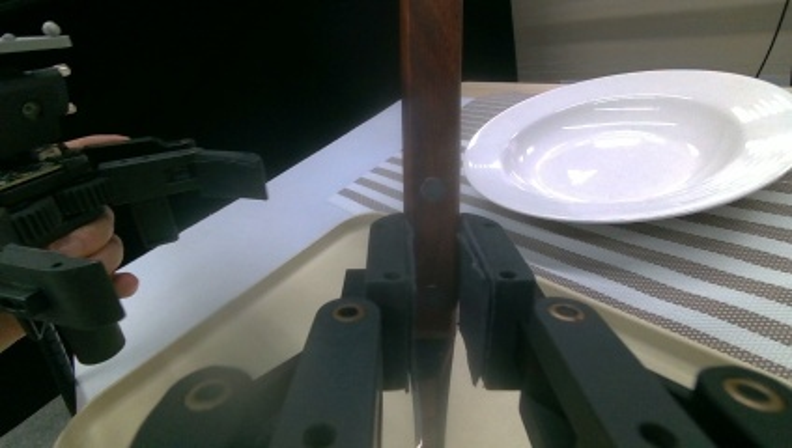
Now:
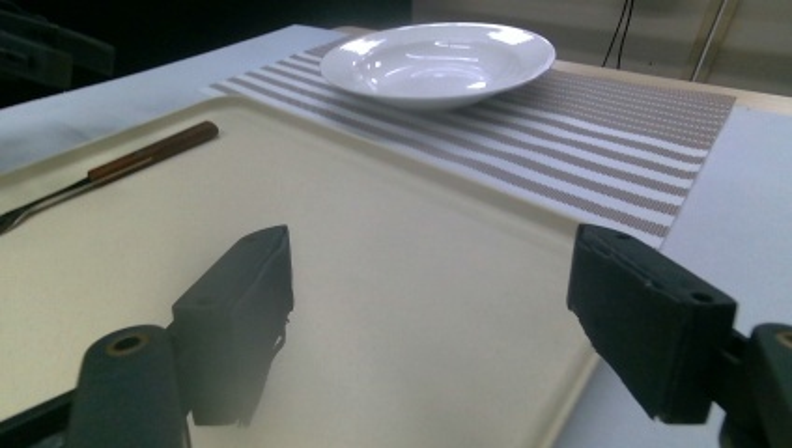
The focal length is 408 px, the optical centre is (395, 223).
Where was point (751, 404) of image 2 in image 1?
on the gripper
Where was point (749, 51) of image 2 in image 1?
out of view
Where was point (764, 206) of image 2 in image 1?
out of view
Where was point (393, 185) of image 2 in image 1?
hidden
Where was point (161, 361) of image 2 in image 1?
on the gripper
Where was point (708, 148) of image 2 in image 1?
out of view
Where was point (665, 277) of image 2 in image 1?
on the gripper
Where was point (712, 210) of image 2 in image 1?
out of view
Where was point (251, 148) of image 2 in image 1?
hidden
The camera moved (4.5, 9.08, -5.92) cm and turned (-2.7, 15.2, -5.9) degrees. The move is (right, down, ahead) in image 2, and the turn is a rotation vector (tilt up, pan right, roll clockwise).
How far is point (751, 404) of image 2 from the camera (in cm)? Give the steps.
In image 1: it moves with the camera, so can't triangulate
Depth by eye ≈ 5.8 cm
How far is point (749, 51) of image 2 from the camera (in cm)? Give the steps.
In image 1: out of view, so can't triangulate
Depth by eye ≈ 113.4 cm
